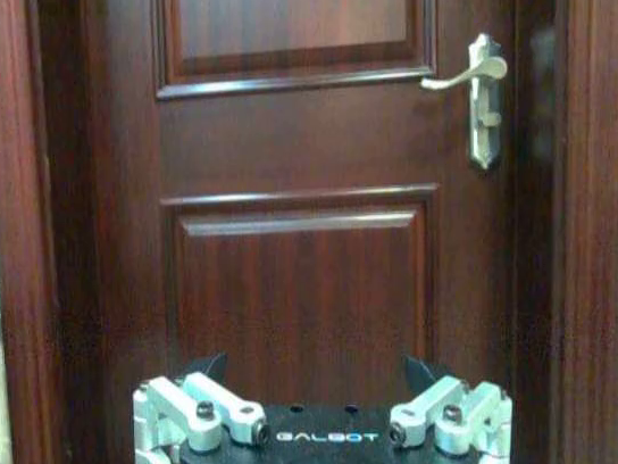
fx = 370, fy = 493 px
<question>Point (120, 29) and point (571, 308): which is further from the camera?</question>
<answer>Point (120, 29).</answer>
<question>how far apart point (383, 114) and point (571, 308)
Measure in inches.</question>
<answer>12.5 inches.</answer>
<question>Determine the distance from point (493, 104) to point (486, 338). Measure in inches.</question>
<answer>10.6 inches.</answer>
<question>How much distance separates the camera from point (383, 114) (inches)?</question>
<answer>22.7 inches.</answer>
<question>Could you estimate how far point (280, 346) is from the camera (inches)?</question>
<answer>23.6 inches.</answer>
